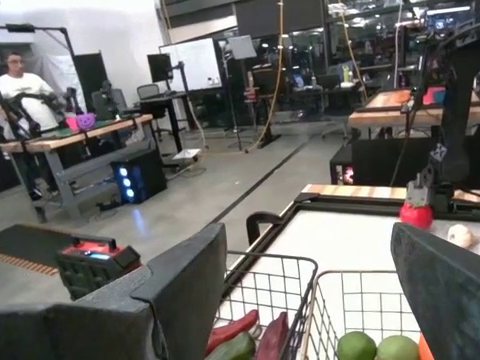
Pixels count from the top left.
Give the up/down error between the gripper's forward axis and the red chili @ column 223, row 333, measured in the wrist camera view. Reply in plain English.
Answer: Moving 0.311 m down aligns it.
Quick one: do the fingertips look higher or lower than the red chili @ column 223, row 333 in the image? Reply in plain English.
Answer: The fingertips are higher in the image.
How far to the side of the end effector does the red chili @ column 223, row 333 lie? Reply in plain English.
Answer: 0.092 m left, more or less.
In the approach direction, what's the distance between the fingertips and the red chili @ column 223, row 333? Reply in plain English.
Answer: Close to 0.270 m.
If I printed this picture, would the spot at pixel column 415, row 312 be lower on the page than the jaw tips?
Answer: Yes.
